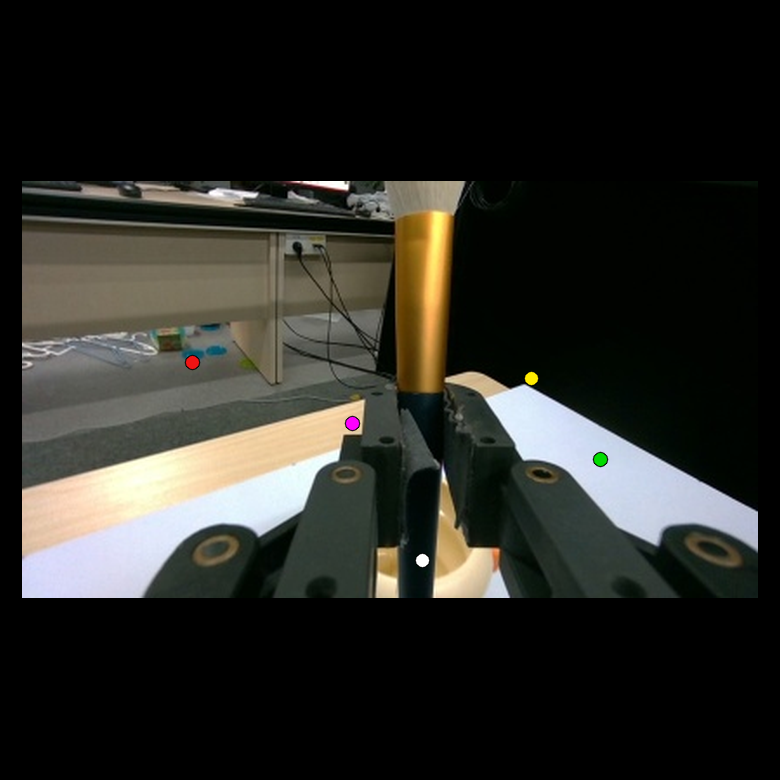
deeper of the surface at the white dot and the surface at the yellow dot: The surface at the yellow dot
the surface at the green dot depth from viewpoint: 45 cm
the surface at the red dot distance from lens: 187 cm
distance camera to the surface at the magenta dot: 48 cm
